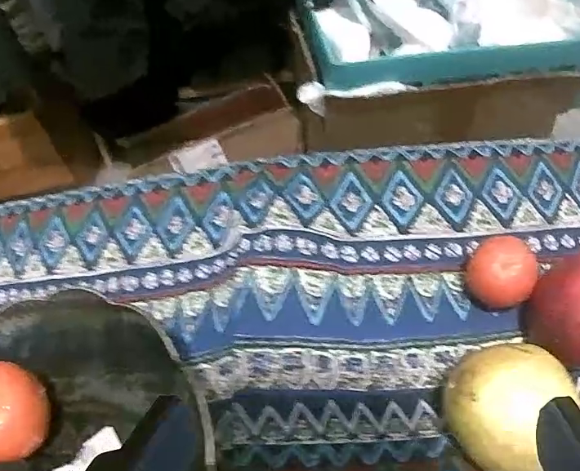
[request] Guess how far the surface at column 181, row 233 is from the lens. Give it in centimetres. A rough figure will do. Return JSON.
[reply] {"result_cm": 36}
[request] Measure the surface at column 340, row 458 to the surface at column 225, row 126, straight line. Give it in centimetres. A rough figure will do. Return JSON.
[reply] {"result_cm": 59}
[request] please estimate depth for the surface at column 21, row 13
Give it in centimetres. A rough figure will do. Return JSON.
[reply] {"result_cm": 51}
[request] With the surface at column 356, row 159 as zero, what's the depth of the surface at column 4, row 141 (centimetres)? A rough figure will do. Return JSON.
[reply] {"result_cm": 42}
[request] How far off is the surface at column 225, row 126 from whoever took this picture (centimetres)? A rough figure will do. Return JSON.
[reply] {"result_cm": 75}
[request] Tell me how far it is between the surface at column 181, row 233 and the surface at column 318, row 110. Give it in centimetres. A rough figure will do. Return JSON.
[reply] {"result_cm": 25}
